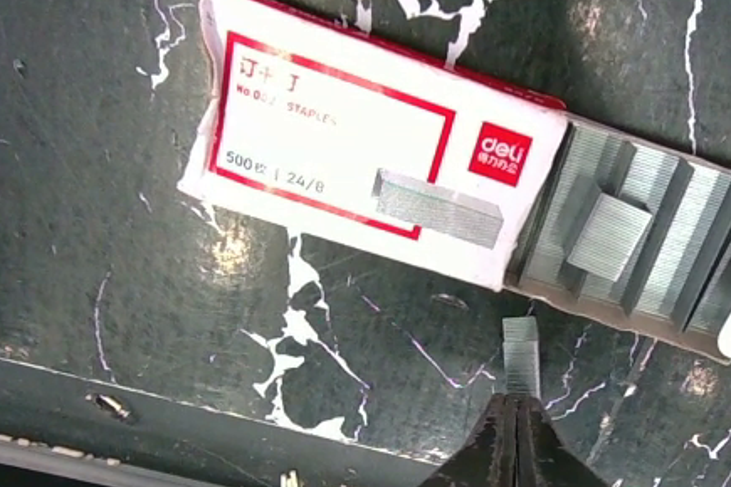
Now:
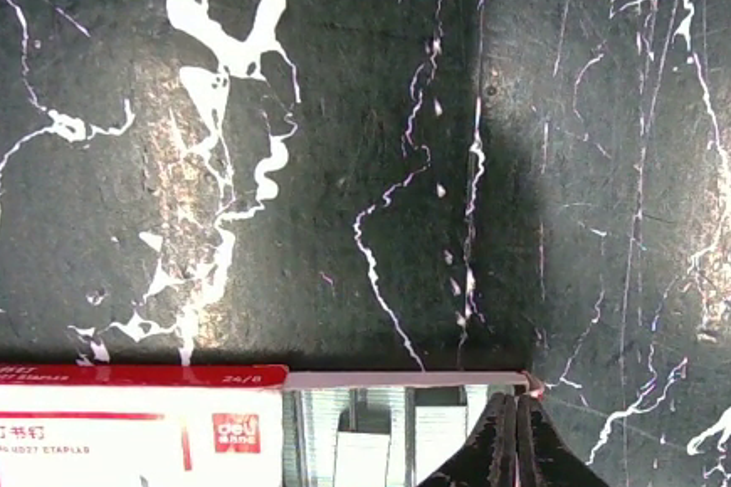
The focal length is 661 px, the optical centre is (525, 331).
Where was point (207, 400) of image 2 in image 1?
[484, 104]
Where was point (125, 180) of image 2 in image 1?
out of view
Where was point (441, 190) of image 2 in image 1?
out of view
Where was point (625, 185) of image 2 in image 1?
out of view
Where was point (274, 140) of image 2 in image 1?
out of view
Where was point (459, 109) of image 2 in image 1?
out of view
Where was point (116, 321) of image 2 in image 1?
out of view
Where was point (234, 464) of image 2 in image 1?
[481, 191]
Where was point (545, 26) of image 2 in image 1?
out of view
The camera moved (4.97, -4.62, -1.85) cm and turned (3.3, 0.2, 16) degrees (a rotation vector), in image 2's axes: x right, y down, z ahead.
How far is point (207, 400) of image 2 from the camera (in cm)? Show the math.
Same point in image 1: (484, 104)
Lens distortion: small
With the camera's turn undone = (484, 104) rotated by (-3.3, -0.2, -16) degrees = (428, 165)
Shift in y = 165 − 400 = -235 px
Pixels from centre = 165 − 331 = -166 px
Depth = (focal length × move down − pixels from centre × move ahead) / shift = (661 × (-4.62) − (-166) × (-1.85)) / (-235) = (-3053.82 − 307.1) / (-235) = -3360.92 / (-235) = 14.3 cm
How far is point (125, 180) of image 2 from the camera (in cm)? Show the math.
Same point in image 1: out of view, so can't triangulate
Depth ≈ 13.3 cm
